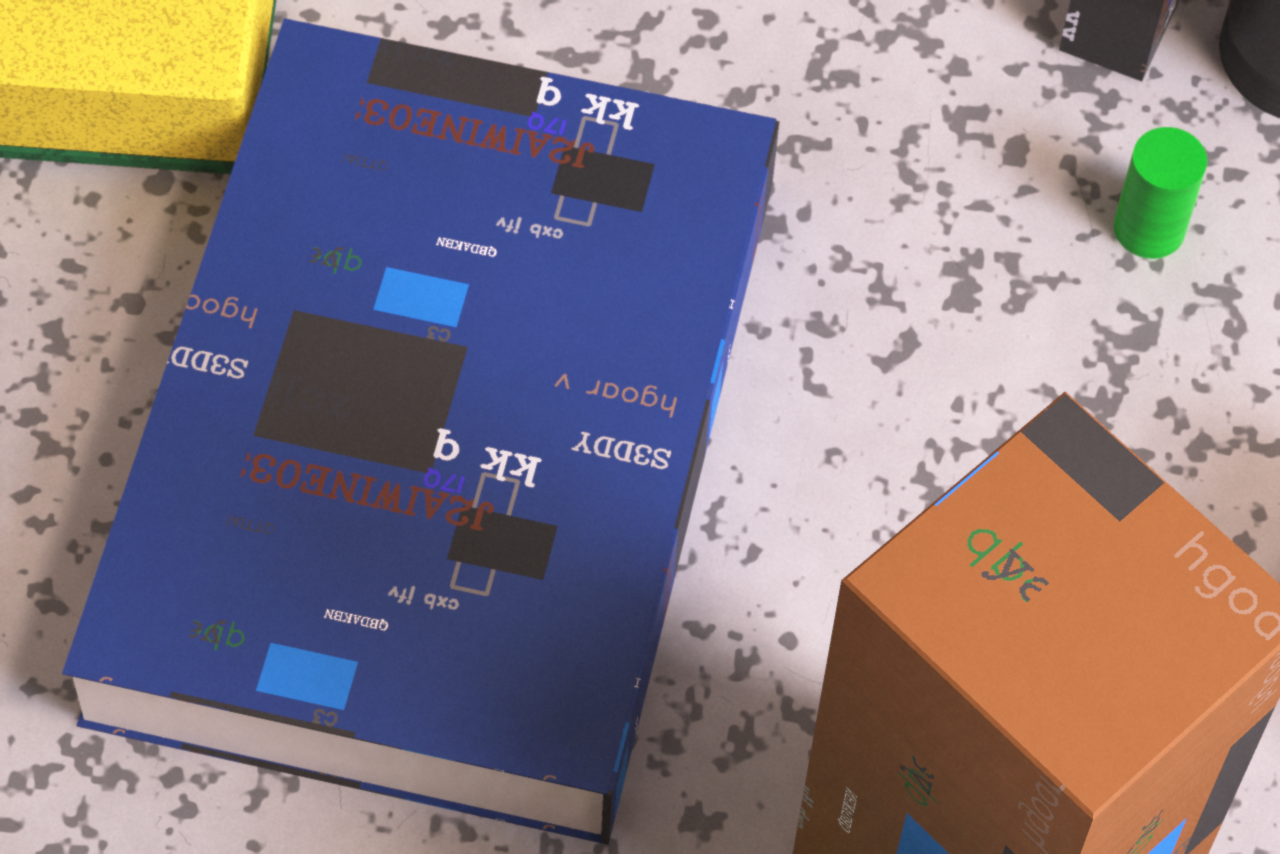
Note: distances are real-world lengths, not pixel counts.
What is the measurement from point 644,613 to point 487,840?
7.2cm

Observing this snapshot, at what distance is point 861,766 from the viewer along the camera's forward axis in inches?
30.82

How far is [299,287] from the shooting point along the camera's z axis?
0.945 meters

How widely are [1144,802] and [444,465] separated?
256 millimetres

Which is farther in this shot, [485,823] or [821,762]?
[485,823]

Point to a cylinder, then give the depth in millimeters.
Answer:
(1160, 192), 966 millimeters

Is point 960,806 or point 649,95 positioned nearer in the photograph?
point 960,806

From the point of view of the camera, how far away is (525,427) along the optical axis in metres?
0.926

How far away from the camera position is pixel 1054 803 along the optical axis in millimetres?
711

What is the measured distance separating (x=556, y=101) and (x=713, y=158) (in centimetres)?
4.7

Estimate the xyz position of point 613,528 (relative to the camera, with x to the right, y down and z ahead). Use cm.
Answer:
(-0.7, 2.6, 91.2)

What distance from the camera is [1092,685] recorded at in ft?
2.343

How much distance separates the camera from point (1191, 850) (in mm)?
816

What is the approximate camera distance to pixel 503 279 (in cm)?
94.8

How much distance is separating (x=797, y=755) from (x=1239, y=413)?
6.43 inches

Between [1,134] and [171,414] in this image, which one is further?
[1,134]

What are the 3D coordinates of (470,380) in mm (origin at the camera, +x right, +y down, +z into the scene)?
(-45, -12, 932)

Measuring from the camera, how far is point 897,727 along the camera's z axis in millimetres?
752
